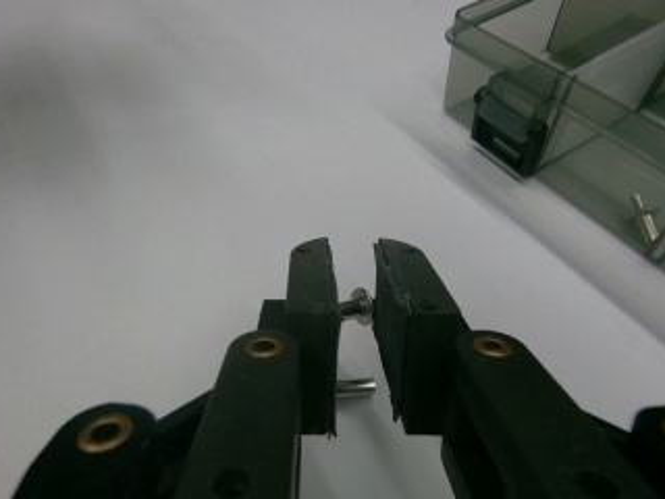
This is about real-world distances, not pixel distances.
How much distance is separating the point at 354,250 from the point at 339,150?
50 mm

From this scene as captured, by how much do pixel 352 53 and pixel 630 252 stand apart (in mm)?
151

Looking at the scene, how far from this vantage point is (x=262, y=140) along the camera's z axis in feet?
0.618

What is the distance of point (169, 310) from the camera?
0.142 m

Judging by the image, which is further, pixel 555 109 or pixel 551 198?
pixel 551 198

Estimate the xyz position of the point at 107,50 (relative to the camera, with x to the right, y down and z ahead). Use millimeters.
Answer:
(-122, -108, 238)

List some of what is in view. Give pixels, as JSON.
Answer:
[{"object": "small silver screw", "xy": [354, 306]}]

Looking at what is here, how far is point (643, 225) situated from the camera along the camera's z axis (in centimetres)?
14.0

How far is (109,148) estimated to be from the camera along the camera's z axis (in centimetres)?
19.0

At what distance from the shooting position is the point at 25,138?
198 millimetres

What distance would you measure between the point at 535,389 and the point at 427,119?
0.490ft

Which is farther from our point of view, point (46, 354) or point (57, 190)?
point (57, 190)

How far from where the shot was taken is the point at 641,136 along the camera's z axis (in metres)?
0.124

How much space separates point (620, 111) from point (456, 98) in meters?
0.067

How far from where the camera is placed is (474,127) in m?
0.169

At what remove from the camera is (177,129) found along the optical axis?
7.70 inches

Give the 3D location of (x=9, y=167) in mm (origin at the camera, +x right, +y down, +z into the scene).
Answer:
(-139, -35, 186)
